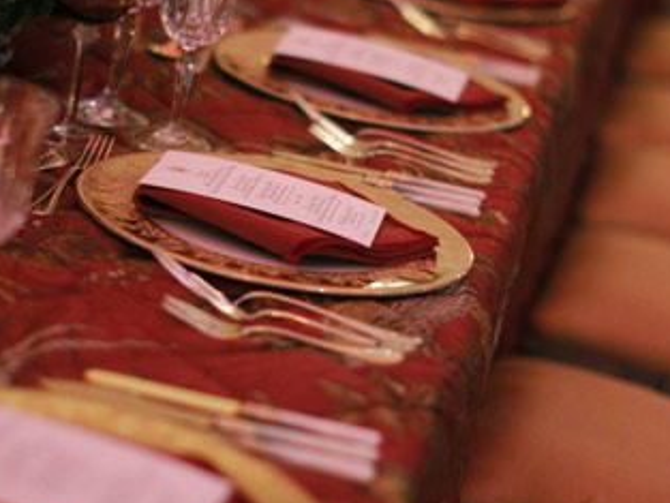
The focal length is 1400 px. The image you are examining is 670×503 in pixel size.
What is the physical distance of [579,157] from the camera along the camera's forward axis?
258 centimetres

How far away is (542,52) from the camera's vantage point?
2013 millimetres

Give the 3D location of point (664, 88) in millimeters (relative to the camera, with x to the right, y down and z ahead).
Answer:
(718, -355, 3081)

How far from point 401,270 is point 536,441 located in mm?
485

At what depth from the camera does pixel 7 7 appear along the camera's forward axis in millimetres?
1321

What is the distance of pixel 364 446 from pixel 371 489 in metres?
0.05

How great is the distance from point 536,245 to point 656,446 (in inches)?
14.0

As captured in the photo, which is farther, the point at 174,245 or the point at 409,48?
the point at 409,48

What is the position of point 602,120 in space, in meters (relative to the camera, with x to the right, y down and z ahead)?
(0.54, -0.27, 2.87)

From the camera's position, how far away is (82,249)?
3.66 feet

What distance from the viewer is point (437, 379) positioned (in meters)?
1.03

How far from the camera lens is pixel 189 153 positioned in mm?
1255

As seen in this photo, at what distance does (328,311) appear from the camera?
1.09 m

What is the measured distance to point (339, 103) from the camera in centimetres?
160

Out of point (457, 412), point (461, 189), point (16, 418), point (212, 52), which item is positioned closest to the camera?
point (16, 418)

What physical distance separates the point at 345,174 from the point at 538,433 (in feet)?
1.36

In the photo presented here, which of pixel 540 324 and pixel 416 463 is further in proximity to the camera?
pixel 540 324

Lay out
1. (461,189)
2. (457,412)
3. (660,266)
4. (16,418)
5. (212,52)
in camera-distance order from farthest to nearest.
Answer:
(660,266)
(212,52)
(461,189)
(457,412)
(16,418)

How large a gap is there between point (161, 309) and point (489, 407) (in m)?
0.69

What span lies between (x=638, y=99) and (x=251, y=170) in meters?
1.89

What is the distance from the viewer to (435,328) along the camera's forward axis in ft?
3.64

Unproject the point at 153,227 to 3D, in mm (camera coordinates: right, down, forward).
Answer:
(-151, -20, 1159)

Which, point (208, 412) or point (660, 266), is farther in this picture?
point (660, 266)
